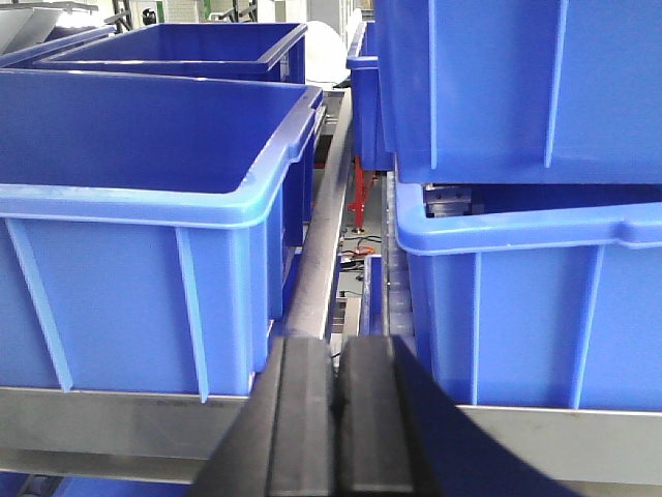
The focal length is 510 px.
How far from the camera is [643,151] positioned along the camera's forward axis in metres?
0.332

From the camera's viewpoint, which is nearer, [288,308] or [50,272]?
[50,272]

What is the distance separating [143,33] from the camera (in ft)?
3.155

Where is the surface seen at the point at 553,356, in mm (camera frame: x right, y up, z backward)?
(146, -82, -337)

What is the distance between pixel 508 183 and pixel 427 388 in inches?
11.62

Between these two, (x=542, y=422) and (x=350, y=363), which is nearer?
(x=350, y=363)

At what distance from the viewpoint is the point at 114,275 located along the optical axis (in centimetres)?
31.8

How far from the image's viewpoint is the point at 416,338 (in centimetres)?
38.3

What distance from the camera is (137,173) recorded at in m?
0.641

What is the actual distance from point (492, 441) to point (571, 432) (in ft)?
1.085

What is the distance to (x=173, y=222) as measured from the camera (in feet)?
0.937

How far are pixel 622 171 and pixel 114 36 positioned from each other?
2.879 feet

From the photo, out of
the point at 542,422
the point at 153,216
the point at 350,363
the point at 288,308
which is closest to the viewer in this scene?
the point at 350,363

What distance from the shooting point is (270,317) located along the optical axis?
40.1cm

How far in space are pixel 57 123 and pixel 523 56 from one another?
1.760 ft

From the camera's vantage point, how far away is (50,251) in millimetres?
307

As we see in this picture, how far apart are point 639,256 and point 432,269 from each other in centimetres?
11.4

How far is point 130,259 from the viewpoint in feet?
1.019

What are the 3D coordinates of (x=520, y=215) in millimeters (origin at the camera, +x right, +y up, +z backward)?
(107, 9, -291)

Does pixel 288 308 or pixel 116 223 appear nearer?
pixel 116 223

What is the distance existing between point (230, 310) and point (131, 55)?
74.9 centimetres

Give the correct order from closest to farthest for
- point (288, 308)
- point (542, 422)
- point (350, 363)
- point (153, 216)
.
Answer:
point (350, 363) → point (153, 216) → point (542, 422) → point (288, 308)

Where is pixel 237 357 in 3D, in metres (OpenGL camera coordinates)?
(-0.063, -0.085, -0.345)
